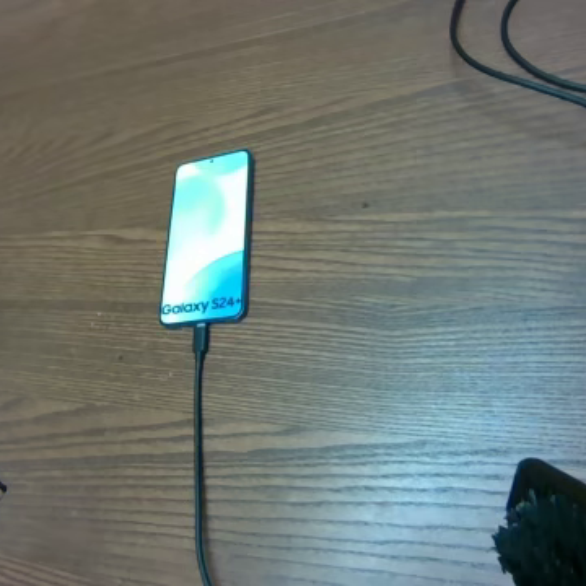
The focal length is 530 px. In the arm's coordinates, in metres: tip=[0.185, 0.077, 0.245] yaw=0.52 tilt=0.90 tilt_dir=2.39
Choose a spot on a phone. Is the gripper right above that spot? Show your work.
Phone: pixel (212, 210)
Going straight down, the gripper lands at: (406, 511)
Gap right in the picture ≈ -0.137 m
Gap up in the picture ≈ 0.238 m
Picture right, in the arm's axes = (cos(yaw), sin(yaw)) = (cos(0.52), sin(0.52)) = (0.868, 0.497)
Picture up, in the arm's axes = (-sin(yaw), cos(yaw)) = (-0.497, 0.868)
Move = gap right × picture right + gap up × picture up = -0.137 × (0.868, 0.497) + 0.238 × (-0.497, 0.868) = (-0.237, 0.138) m
New position = tip + move = (0.185, 0.077) + (-0.237, 0.138) = (-0.052, 0.215) m
Distance to move = √((-0.237)² + 0.138²) = 0.274 m
Lined up (within 0.02 m)? 0.274 ≥ 0.02, so no
